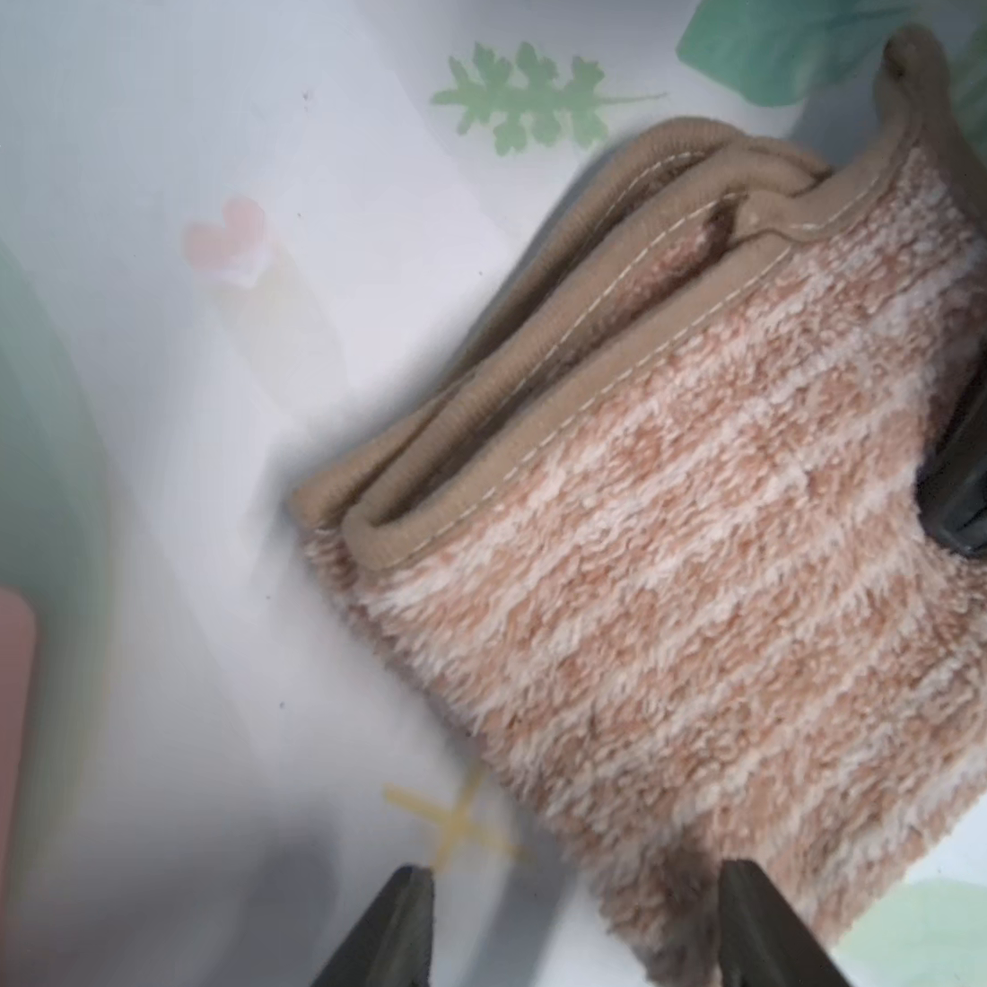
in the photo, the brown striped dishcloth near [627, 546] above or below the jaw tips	Above
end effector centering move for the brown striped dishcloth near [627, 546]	Right by 1 cm, up by 3 cm
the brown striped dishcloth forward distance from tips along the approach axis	3 cm
